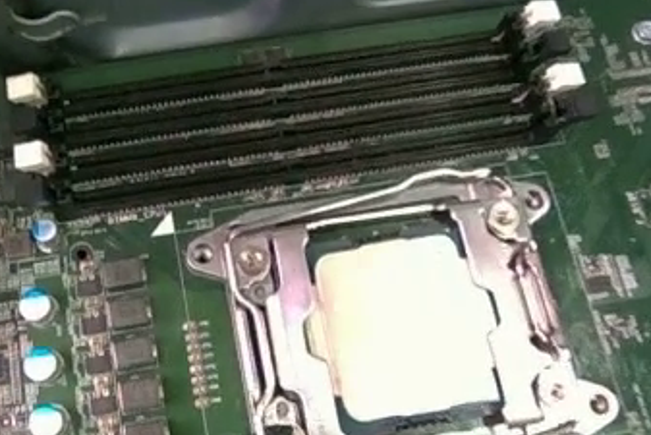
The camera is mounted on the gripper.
How wide is the cpu where the fingers would close on it in cm?
=> Roughly 4.6 cm
The cpu — depth in cm?
=> Roughly 19.5 cm
